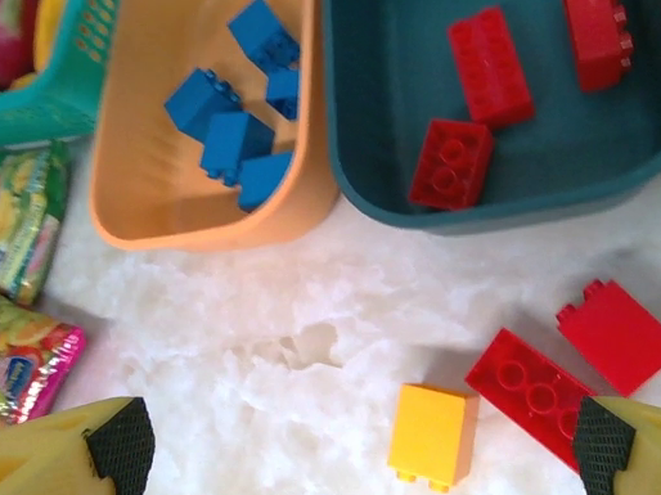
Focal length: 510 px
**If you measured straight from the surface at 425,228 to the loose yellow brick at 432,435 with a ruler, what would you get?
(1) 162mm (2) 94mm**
(2) 94mm

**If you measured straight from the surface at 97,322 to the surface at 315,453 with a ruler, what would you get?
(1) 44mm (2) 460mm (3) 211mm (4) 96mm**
(3) 211mm

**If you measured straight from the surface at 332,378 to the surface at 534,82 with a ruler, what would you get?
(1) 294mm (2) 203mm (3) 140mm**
(2) 203mm

